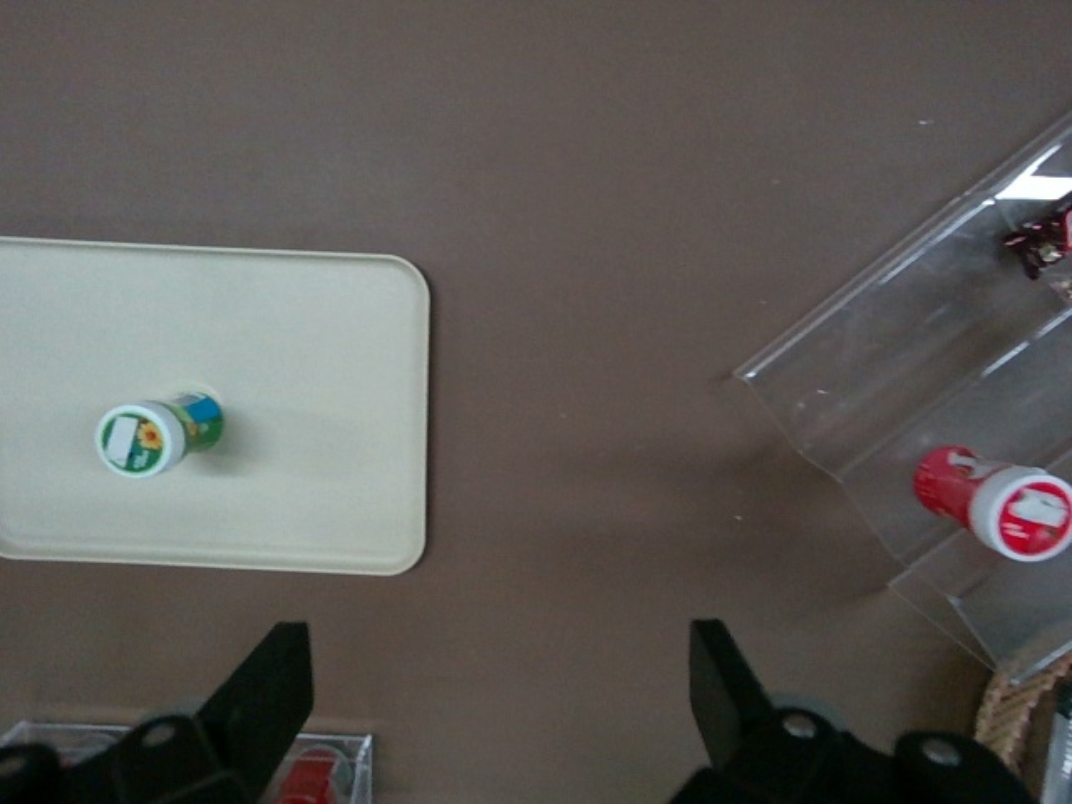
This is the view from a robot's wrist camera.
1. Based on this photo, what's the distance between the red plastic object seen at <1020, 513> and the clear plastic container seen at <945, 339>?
Approximately 20.2 cm
